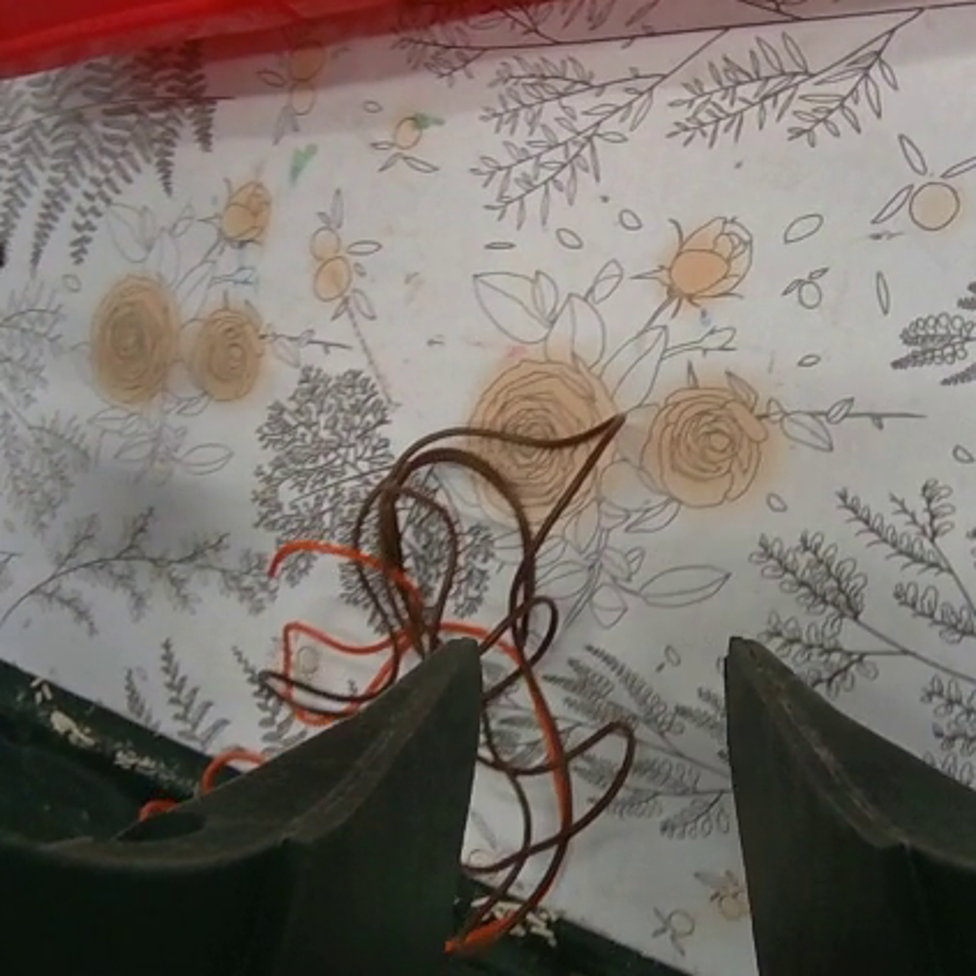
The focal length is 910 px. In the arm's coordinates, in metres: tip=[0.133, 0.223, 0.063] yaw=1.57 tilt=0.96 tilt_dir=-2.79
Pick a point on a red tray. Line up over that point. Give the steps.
Red tray: at (12, 28)
Spot straight below the gripper: (711, 636)
Error right in the image ≈ -0.184 m
Error up in the image ≈ 0.159 m
Image right, in the arm's axes = (cos(yaw), sin(yaw)) = (cos(1.57), sin(1.57)) = (0.001, 1.000)
Image up, in the arm's axes = (-sin(yaw), cos(yaw)) = (-1.000, 0.001)
Move = error right * image right + error up * image up = -0.184 * (0.001, 1.000) + 0.159 * (-1.000, 0.001) = (-0.159, -0.184) m
Goal = tip + move = (0.133, 0.223) + (-0.159, -0.184) = (-0.026, 0.039) m
Distance to move = sqrt((-0.159)^2 + (-0.184)^2) = 0.243 m
Lined up to begin with (within 0.02 m)? 0.243 >= 0.02, so no
